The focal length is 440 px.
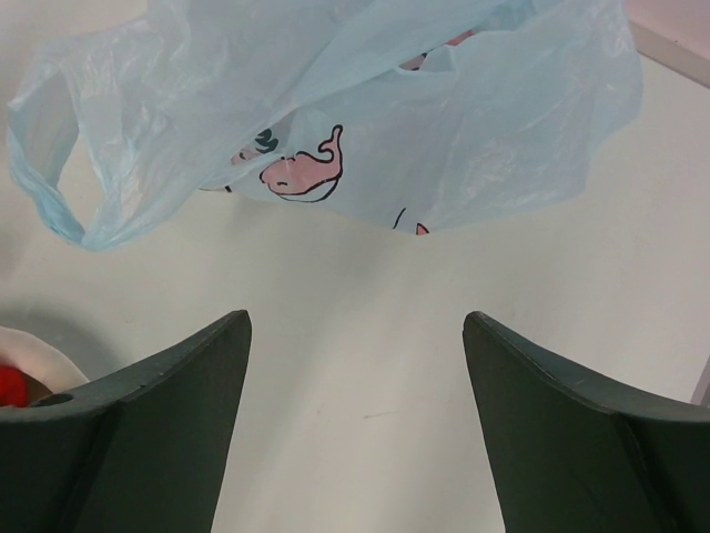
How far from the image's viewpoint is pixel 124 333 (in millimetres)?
361

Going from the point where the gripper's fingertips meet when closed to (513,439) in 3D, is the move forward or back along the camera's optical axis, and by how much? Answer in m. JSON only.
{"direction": "back", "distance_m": 0.046}

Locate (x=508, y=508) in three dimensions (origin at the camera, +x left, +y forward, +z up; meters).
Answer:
(-0.037, 0.107, -0.060)

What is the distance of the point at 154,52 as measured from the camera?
0.662ft

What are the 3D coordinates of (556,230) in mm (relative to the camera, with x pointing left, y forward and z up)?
(-173, 380, 34)

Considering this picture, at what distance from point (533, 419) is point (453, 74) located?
8.93 inches

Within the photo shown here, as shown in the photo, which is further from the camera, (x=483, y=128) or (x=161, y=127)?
(x=483, y=128)

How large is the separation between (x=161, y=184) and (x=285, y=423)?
231 mm

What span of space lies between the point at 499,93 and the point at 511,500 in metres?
0.24

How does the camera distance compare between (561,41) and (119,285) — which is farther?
(119,285)

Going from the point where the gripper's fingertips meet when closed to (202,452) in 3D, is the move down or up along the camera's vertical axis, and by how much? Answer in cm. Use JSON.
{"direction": "down", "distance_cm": 2.8}

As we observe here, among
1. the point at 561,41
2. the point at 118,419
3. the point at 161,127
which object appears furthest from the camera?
the point at 561,41

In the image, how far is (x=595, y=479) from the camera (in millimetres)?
68

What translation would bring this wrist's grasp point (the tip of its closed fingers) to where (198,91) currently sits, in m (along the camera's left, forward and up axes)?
(0.080, 0.066, 0.105)

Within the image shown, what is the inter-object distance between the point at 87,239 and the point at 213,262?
15.6 cm

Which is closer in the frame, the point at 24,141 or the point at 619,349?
the point at 24,141

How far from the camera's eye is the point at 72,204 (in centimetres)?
36.3

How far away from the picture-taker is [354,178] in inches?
10.70

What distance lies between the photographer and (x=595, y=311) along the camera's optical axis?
1.244 feet

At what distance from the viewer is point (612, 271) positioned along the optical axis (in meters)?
0.38

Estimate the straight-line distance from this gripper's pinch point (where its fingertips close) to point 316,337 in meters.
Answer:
0.23

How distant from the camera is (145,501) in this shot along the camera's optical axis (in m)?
0.08

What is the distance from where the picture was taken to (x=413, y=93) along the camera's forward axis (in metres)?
0.26

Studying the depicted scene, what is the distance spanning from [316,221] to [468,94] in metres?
0.16

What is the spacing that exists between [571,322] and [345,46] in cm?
29.1

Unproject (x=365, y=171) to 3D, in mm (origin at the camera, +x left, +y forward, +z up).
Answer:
(-3, 273, 61)

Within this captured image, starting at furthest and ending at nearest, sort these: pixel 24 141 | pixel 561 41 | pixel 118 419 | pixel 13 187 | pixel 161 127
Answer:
pixel 13 187 → pixel 561 41 → pixel 24 141 → pixel 161 127 → pixel 118 419
